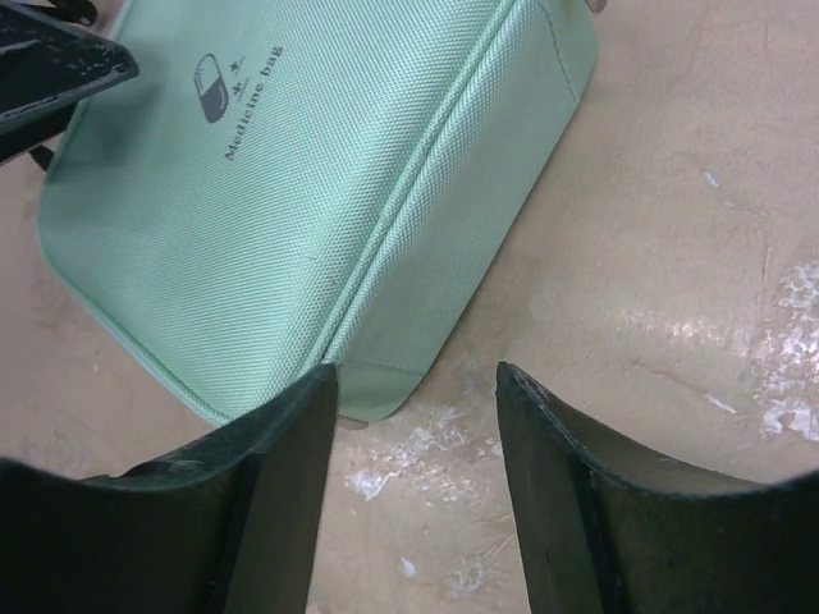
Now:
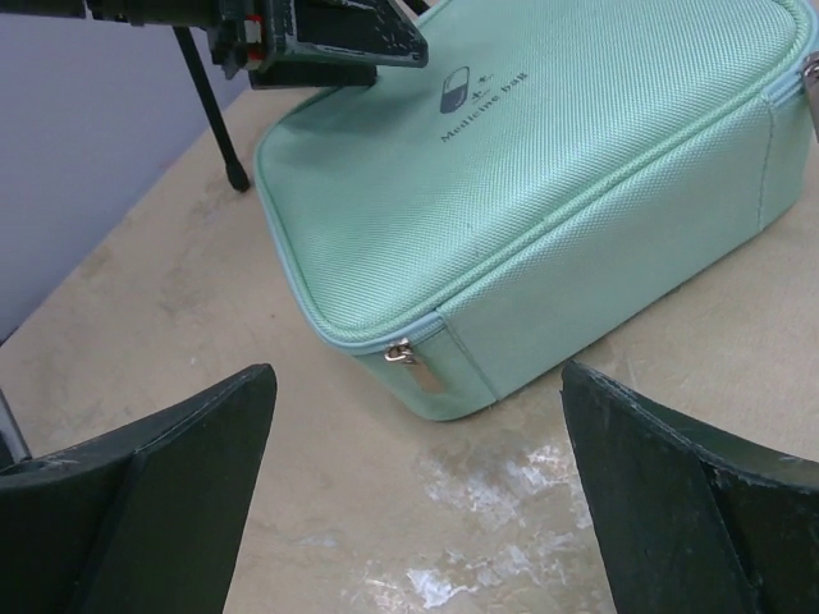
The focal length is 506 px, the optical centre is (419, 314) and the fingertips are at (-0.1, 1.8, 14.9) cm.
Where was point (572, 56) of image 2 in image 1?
[318, 11]
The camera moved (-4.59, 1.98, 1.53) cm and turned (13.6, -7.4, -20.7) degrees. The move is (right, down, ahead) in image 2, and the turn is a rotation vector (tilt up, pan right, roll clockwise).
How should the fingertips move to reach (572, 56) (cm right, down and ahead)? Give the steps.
Match in image 1: (318, 11)
Lens distortion: small
Without the rotation = (318, 11) rotated by (-13.6, 7.4, 20.7) degrees = (471, 152)
Disparity in x = 471 - 572 = -101 px
Pixels from centre = 471 - 419 = 52 px
Depth = (focal length * move right - pixels from centre * move ahead) / disparity = (506 * (-4.59) - 52 * 1.53) / (-101) = (-2322.54 - 79.56) / (-101) = -2402.1 / (-101) = 23.8 cm
Right of the camera: about 7.3 cm
Down from the camera: about -12.3 cm
From the fingertips = (right, down, depth) - fingertips = (7.3, -12.3, 23.8) - (-0.1, 1.8, 14.9) = (7.4, -14.1, 8.9) cm
Between the fingers? no
